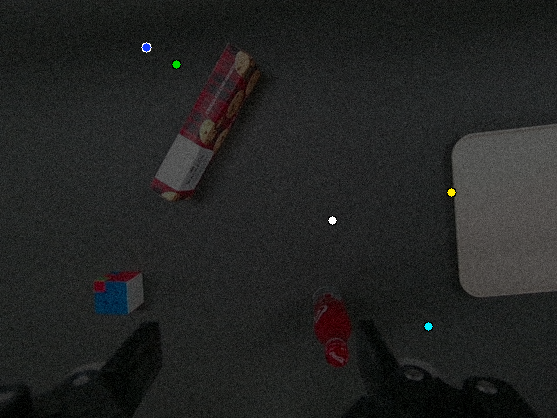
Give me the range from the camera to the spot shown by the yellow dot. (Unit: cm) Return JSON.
{"value_cm": 54.3}
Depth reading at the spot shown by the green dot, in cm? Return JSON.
{"value_cm": 54.8}
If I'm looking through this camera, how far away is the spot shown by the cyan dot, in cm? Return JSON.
{"value_cm": 56.6}
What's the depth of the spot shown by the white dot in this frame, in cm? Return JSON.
{"value_cm": 55.9}
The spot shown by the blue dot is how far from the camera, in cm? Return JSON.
{"value_cm": 54.8}
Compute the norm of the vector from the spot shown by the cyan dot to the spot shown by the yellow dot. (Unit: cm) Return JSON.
{"value_cm": 22.6}
